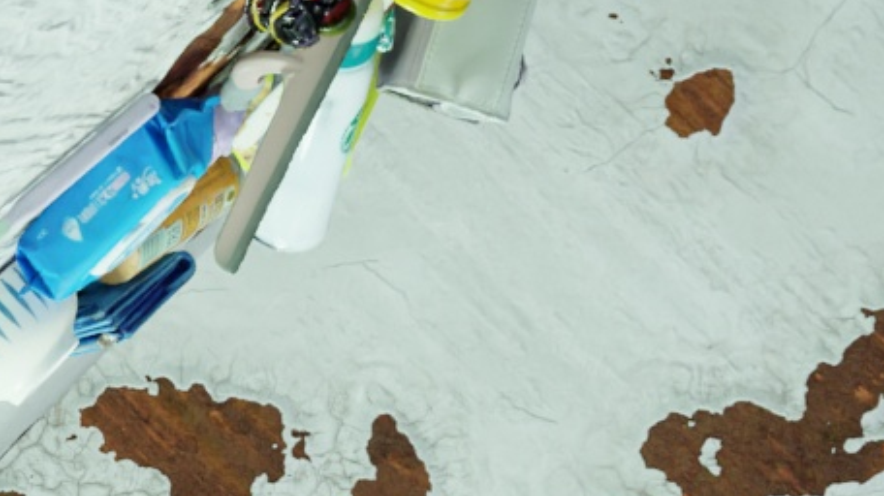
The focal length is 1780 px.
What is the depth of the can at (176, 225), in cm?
125.4
